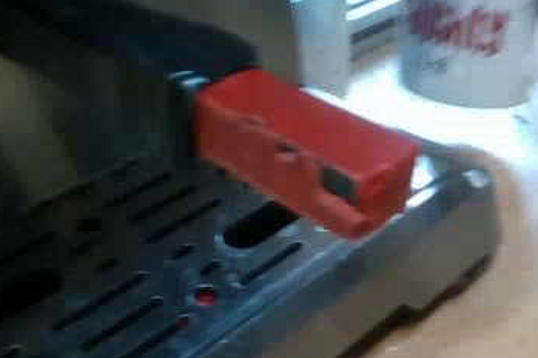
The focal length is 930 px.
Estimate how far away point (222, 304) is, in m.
0.355
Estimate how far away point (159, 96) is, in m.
0.198
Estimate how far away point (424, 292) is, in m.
0.417
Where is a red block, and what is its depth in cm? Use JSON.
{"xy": [307, 151], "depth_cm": 17.9}
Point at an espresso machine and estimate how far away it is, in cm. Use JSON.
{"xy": [53, 121], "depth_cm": 39.7}
